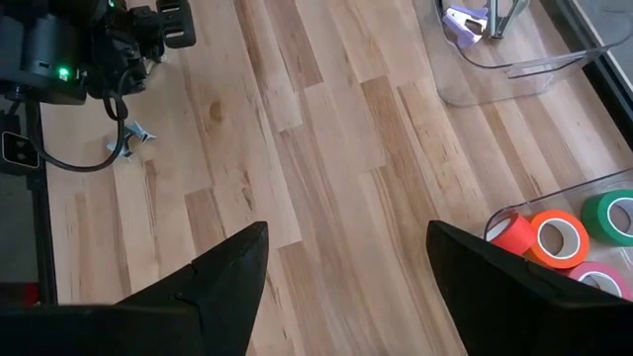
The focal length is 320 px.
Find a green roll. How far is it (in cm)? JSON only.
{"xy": [600, 227], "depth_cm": 34.0}
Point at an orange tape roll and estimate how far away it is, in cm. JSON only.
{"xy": [510, 235], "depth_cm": 31.2}
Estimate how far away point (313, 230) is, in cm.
38.9
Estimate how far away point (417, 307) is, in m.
0.360
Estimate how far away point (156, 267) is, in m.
0.394
